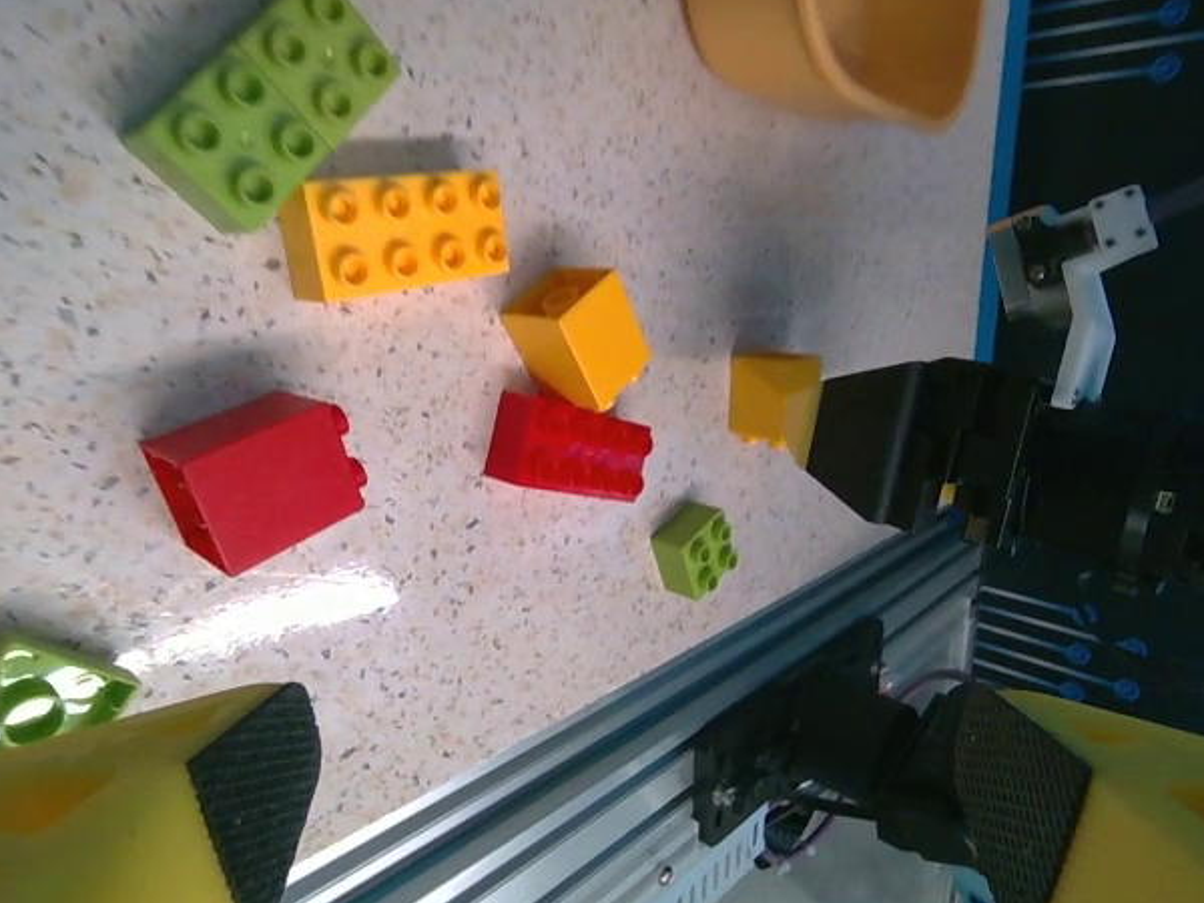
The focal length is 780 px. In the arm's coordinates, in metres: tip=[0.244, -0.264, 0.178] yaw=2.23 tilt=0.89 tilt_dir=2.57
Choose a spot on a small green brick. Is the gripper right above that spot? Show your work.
Small green brick: at (312, 41)
Spot straight below the gripper: (201, 507)
Error right in the picture ≈ 0.042 m
Error up in the picture ≈ 0.111 m
Picture right, in the arm's axes = (cos(yaw), sin(yaw)) = (cos(2.23), sin(2.23)) = (-0.612, 0.790)
Picture up, in the arm's axes = (-sin(yaw), cos(yaw)) = (-0.790, -0.612)
Move = error right × picture right + error up × picture up = 0.042 × (-0.612, 0.790) + 0.111 × (-0.790, -0.612) = (-0.113, -0.035) m
Goal = tip + move = (0.244, -0.264) + (-0.113, -0.035) = (0.131, -0.299) m
Distance to move = √((-0.113)² + (-0.035)²) = 0.118 m
Lined up (within 0.02 m)? 0.118 ≥ 0.02, so no
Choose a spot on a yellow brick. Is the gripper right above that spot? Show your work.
Yellow brick: at (366, 235)
Spot straight below the gripper: (201, 507)
Error right in the picture ≈ 0.053 m
Error up in the picture ≈ 0.064 m
Picture right, in the arm's axes = (cos(yaw), sin(yaw)) = (cos(2.23), sin(2.23)) = (-0.612, 0.790)
Picture up, in the arm's axes = (-sin(yaw), cos(yaw)) = (-0.790, -0.612)
Move = error right × picture right + error up × picture up = 0.053 × (-0.612, 0.790) + 0.064 × (-0.790, -0.612) = (-0.083, 0.003) m
Goal = tip + move = (0.244, -0.264) + (-0.083, 0.003) = (0.161, -0.261) m
Distance to move = √((-0.083)² + 0.003²) = 0.083 m
Lined up (within 0.02 m)? 0.083 ≥ 0.02, so no
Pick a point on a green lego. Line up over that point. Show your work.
Green lego: at (695, 552)
Spot straight below the gripper: (201, 507)
Error right in the picture ≈ 0.201 m
Error up in the picture ≈ -0.069 m
Picture right, in the arm's axes = (cos(yaw), sin(yaw)) = (cos(2.23), sin(2.23)) = (-0.612, 0.790)
Picture up, in the arm's axes = (-sin(yaw), cos(yaw)) = (-0.790, -0.612)
Move = error right × picture right + error up × picture up = 0.201 × (-0.612, 0.790) + (-0.069) × (-0.790, -0.612) = (-0.069, 0.201) m
Goal = tip + move = (0.244, -0.264) + (-0.069, 0.201) = (0.175, -0.063) m
Distance to move = √((-0.069)² + 0.201²) = 0.213 m
Lined up before the move (within 0.02 m)? 0.213 ≥ 0.02, so no
